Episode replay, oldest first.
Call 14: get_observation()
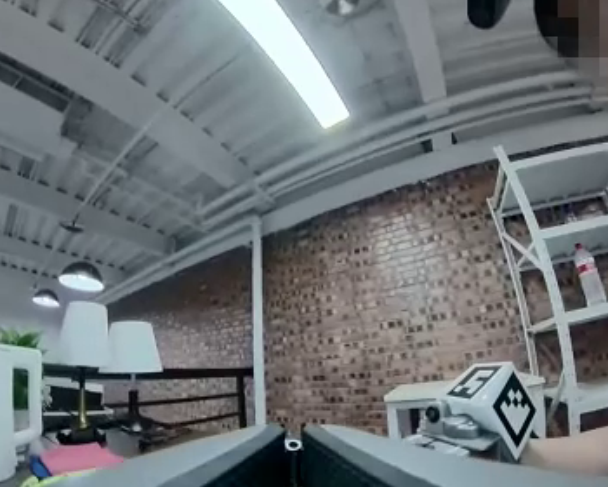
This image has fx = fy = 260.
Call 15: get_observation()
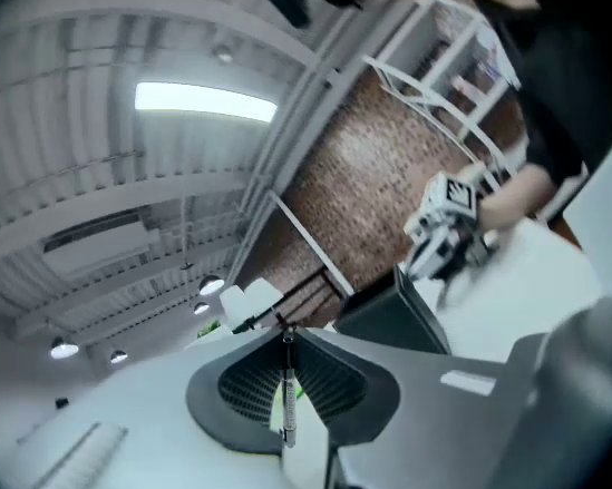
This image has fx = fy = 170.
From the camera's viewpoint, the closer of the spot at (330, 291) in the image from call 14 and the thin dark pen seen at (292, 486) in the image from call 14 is the thin dark pen seen at (292, 486) in the image from call 14.
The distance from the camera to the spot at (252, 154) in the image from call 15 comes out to 8.1 ft.
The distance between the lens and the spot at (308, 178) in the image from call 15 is 8.4 ft.
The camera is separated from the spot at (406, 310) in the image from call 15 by 0.5 ft.
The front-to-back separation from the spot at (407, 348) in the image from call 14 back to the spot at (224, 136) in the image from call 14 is 1.9 ft.
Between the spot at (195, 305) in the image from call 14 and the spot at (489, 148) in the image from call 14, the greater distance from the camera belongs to the spot at (195, 305) in the image from call 14.
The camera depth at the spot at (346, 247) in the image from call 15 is 8.2 ft.
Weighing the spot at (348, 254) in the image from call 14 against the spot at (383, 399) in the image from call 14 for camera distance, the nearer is the spot at (383, 399) in the image from call 14.
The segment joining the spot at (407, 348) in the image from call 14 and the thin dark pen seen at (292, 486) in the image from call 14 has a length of 6.9 ft.
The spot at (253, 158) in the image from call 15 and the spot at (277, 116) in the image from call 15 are 2.6 ft apart.
